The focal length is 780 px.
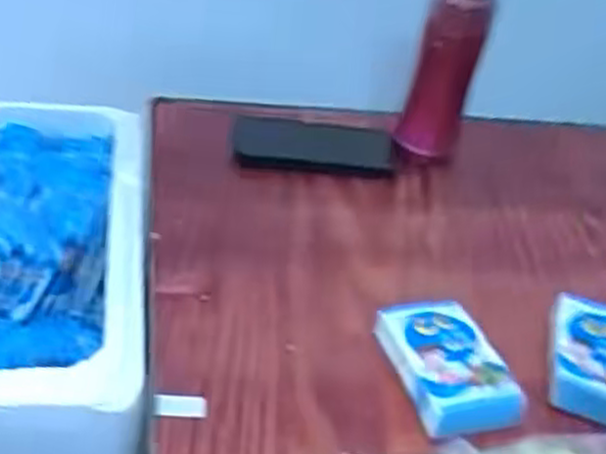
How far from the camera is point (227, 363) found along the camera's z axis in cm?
56.6

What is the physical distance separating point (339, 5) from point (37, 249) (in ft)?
1.091

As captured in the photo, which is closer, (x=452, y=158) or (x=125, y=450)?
(x=125, y=450)

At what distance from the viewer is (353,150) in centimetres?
90.3

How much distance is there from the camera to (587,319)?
63.4 centimetres

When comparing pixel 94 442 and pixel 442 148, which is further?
pixel 442 148

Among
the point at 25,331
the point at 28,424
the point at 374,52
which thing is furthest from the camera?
the point at 374,52

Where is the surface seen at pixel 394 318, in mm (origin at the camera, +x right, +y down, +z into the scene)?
(69, 69, 595)

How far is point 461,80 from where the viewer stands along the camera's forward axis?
2.675 ft

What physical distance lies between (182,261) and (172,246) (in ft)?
0.052

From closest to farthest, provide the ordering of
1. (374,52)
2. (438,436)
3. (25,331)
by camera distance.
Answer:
(438,436), (25,331), (374,52)

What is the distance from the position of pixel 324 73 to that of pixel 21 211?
33.5cm

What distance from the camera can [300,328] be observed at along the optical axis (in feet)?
1.988

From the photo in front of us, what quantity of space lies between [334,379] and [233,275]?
13.0cm

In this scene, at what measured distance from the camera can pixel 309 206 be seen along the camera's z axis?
2.475 ft

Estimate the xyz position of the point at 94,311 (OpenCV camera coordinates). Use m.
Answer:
(-0.188, 0.076, 0.700)

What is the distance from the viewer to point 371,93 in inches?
34.89

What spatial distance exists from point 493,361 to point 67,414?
310 mm

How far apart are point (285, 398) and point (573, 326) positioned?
241 millimetres

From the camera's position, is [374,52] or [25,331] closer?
[25,331]

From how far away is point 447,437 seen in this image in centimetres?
54.2

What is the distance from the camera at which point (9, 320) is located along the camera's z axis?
702mm

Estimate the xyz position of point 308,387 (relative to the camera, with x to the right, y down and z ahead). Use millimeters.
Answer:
(4, 115, 558)
